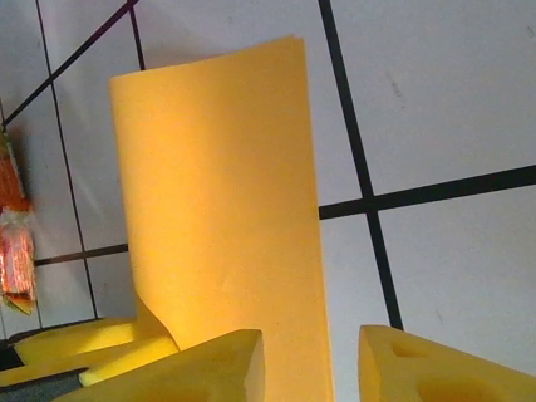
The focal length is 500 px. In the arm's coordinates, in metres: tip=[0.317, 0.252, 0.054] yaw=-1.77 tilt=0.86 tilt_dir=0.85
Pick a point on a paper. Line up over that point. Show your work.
Paper: pixel (224, 191)
Where the gripper would land: (429, 298)
Gap right in the picture ≈ -0.076 m
Gap up in the picture ≈ 0.022 m
Picture right, in the arm's axes = (cos(yaw), sin(yaw)) = (cos(-1.77), sin(-1.77)) = (-0.198, -0.980)
Picture up, in the arm's axes = (-sin(yaw), cos(yaw)) = (0.980, -0.198)
Move = gap right · picture right + gap up · picture up = -0.076 · (-0.198, -0.980) + 0.022 · (0.980, -0.198) = (0.037, 0.070) m
New position = tip + move = (0.317, 0.252) + (0.037, 0.070) = (0.354, 0.322) m
Length of the move = √(0.037² + 0.070²) = 0.079 m
Lined up before moving (within 0.02 m)? 0.079 ≥ 0.02, so no
